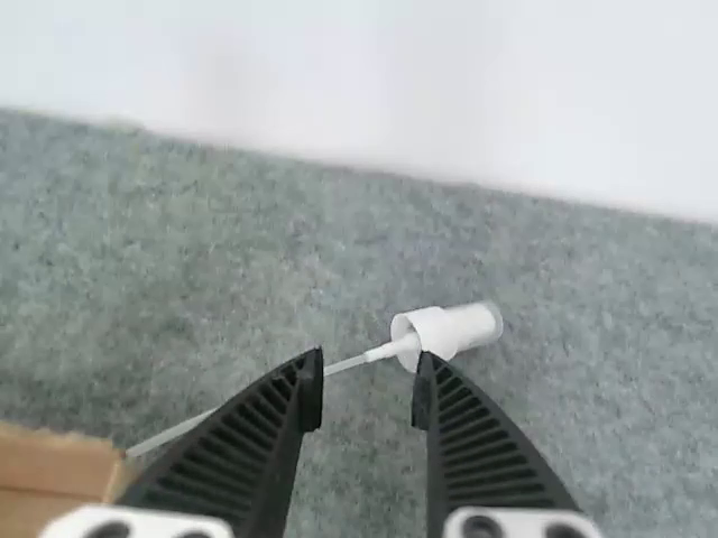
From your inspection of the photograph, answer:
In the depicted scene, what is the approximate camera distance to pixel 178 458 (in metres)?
0.09

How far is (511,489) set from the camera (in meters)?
0.08
